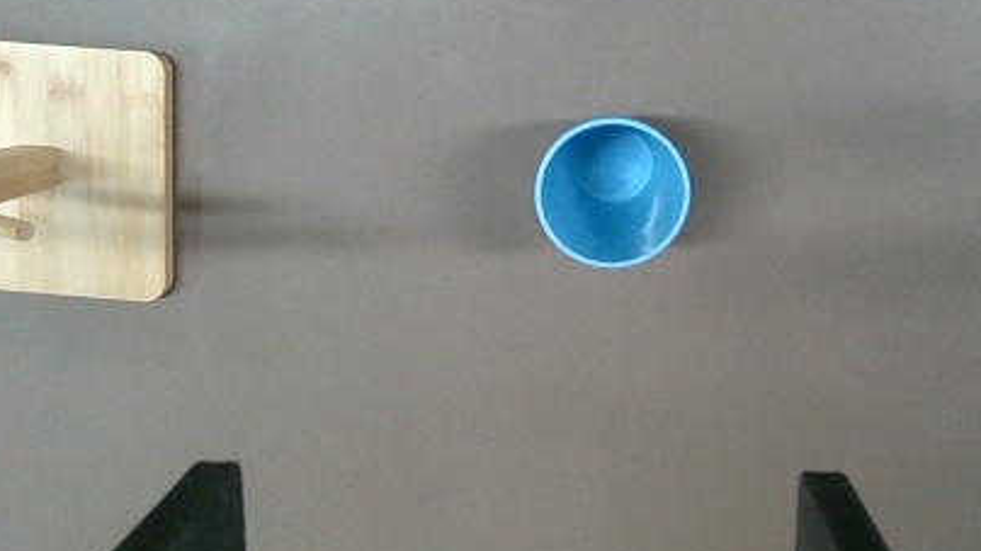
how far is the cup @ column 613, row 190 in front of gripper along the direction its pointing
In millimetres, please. 425 millimetres
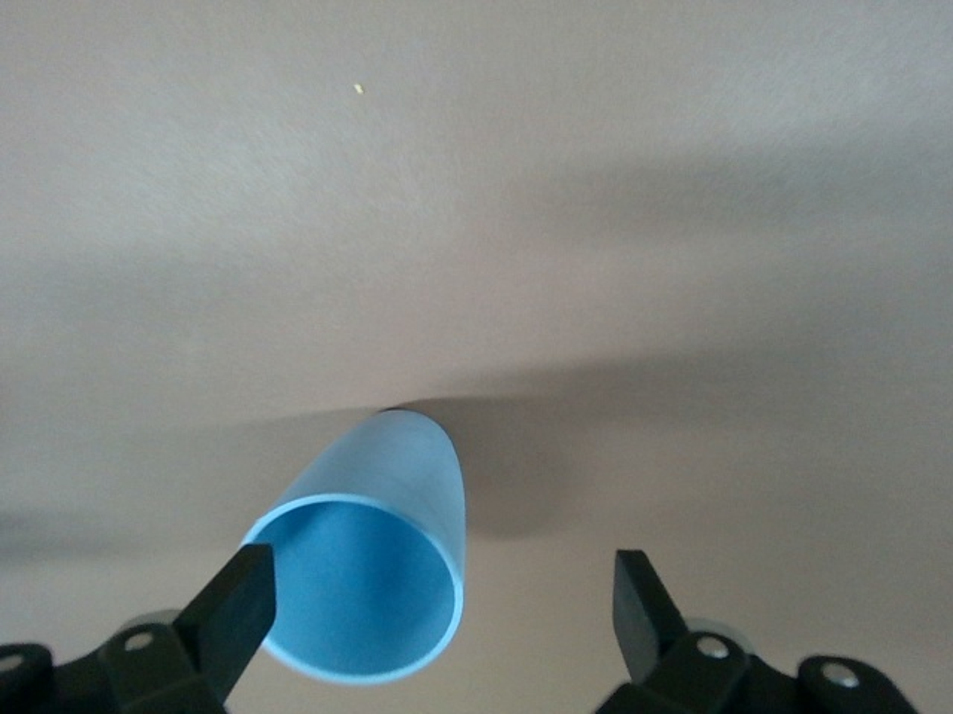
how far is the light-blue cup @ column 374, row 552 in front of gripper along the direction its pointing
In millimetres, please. 98 millimetres
